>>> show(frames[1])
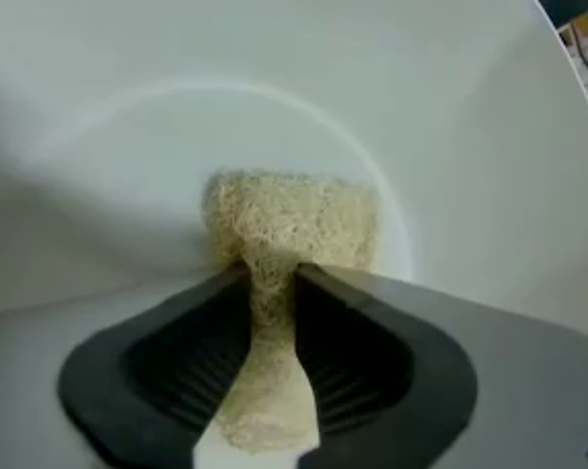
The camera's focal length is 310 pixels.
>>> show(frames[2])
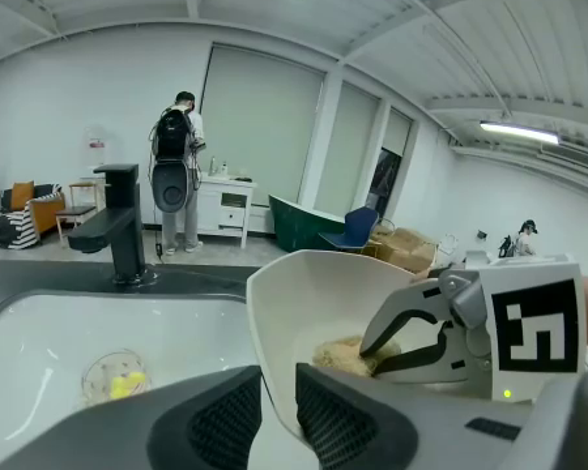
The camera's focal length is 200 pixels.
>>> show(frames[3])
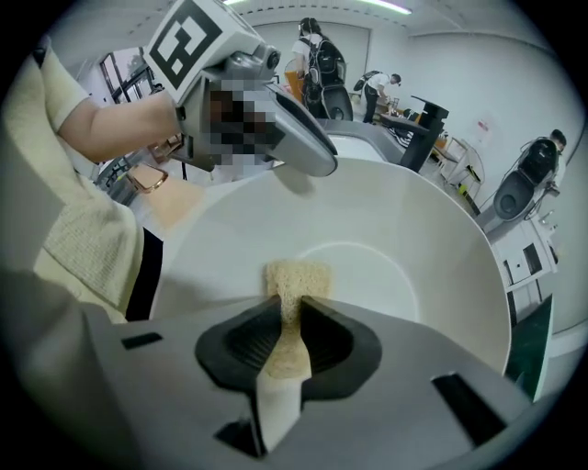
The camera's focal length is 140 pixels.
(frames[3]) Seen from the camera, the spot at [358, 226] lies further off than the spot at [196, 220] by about 6.6cm.
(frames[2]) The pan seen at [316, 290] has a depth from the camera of 27.9cm.
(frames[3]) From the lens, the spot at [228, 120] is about 7.8cm away.
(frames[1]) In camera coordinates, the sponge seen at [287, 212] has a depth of 12.3cm.
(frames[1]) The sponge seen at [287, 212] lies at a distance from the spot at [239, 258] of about 2.5cm.
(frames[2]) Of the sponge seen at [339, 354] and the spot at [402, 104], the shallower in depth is the sponge seen at [339, 354].
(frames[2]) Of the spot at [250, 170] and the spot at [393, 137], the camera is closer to the spot at [250, 170].
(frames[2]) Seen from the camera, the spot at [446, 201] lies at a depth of 406.8cm.
